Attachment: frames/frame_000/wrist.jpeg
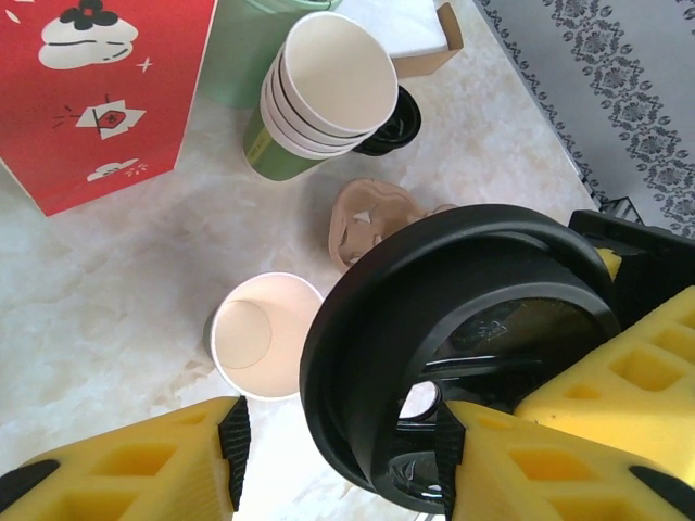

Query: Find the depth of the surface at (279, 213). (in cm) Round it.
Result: 43
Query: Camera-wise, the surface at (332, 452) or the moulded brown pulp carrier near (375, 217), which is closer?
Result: surface at (332, 452)
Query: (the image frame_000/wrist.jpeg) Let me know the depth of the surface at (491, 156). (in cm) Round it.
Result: 58
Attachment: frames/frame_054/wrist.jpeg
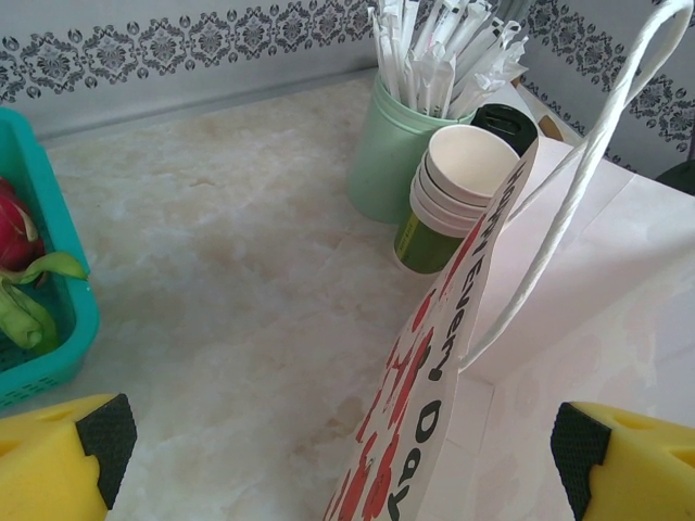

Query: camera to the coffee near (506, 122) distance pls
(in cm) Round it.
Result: 47
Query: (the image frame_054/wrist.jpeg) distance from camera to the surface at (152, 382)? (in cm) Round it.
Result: 37
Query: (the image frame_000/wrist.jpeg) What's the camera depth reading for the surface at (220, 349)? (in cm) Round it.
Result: 38
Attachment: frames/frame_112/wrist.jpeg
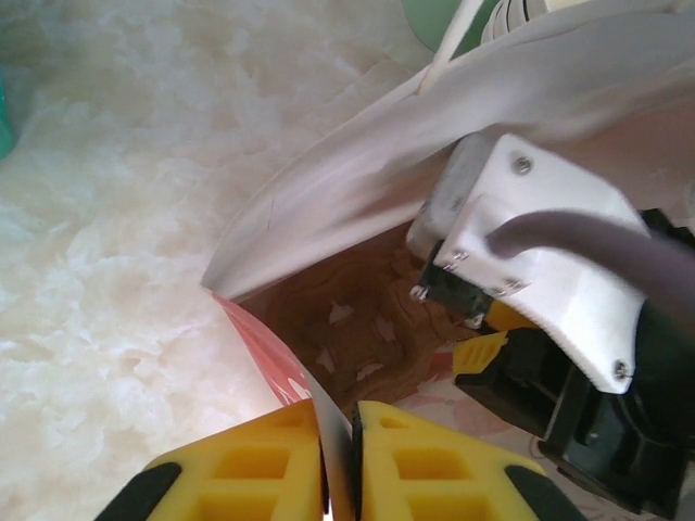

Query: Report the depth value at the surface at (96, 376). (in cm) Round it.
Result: 30
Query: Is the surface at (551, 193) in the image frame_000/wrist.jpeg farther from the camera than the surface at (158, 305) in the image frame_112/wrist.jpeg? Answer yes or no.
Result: yes
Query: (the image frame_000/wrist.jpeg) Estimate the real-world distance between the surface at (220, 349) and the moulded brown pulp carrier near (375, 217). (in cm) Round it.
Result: 21
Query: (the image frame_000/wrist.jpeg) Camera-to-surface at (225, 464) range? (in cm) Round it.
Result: 8
